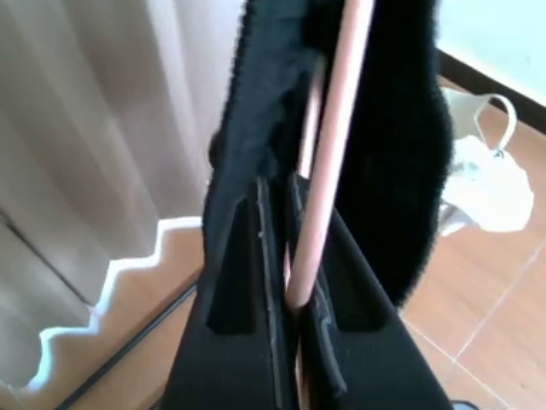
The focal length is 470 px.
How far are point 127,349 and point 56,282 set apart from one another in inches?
10.52

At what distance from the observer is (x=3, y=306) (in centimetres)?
97.9

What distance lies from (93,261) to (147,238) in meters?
0.161

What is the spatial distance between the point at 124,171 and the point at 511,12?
1.209 m

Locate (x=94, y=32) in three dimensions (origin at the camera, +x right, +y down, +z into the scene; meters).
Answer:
(-0.296, -0.287, 0.751)

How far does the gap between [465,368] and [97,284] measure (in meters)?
0.980

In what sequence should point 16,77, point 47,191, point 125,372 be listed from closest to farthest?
point 16,77
point 47,191
point 125,372

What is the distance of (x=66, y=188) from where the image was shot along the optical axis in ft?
3.103

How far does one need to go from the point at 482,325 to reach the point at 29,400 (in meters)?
1.183

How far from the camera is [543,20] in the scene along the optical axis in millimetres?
1355

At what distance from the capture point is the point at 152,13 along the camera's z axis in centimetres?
80.4

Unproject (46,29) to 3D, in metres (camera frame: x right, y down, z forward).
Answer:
(-0.348, -0.270, 0.688)

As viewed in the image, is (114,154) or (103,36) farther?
(114,154)

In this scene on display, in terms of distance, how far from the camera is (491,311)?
1.254 metres

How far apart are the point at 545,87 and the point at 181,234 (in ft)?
3.938

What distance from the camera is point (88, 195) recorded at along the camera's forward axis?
100.6 cm

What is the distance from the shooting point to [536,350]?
119.4 centimetres

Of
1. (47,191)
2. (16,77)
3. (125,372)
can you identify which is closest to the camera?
(16,77)

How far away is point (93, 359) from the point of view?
1167 mm

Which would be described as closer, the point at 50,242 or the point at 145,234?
the point at 50,242

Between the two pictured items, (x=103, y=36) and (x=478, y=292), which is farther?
(x=478, y=292)

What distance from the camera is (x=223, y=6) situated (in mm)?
907

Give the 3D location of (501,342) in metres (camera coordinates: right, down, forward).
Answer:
(0.584, 0.353, 1.210)
